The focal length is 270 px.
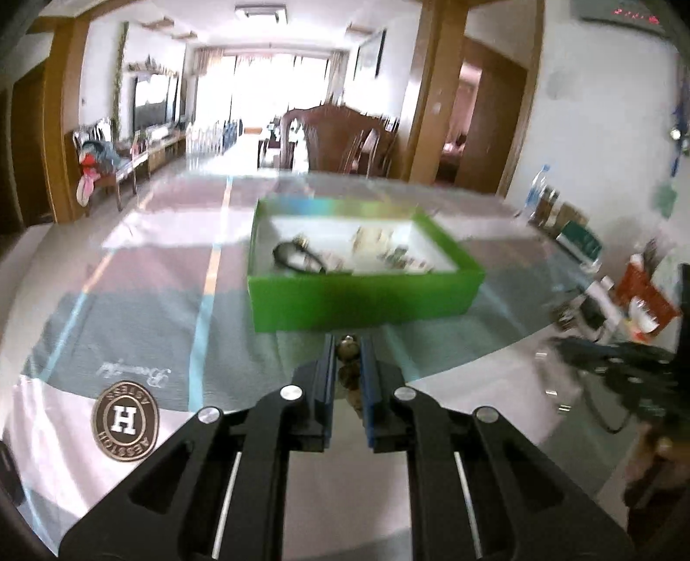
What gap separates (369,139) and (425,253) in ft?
2.627

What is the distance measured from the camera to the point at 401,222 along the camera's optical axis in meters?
0.461

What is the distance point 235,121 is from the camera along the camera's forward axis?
166.28 inches

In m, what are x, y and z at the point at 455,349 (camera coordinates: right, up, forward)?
(0.130, -0.081, 0.289)

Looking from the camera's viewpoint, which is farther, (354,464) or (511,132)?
(511,132)

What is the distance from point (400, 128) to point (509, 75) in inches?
69.26

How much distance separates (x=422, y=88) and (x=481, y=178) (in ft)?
5.082

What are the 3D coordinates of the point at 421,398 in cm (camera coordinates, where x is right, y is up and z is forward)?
(2.4, -3.7, 7.7)

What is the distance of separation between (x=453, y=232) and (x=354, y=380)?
21.01 inches

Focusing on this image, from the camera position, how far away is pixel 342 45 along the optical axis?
3.885 meters

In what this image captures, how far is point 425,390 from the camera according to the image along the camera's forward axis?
24.1cm

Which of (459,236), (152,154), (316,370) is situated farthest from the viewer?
(152,154)

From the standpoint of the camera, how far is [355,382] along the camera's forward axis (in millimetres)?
114

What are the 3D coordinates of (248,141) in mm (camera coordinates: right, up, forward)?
(-1941, 2776, 4631)

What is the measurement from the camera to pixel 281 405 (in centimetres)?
7.3

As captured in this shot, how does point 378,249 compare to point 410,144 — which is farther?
point 410,144

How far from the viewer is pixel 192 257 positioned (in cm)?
35.0

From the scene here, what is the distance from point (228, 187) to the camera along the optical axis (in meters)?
0.587

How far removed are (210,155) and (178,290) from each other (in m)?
4.645

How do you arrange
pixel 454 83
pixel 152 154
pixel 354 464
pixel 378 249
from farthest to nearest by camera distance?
pixel 152 154, pixel 454 83, pixel 378 249, pixel 354 464

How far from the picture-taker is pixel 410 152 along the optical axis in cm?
216.0

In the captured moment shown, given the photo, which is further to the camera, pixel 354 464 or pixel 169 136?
pixel 169 136

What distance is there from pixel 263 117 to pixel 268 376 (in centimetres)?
605.0
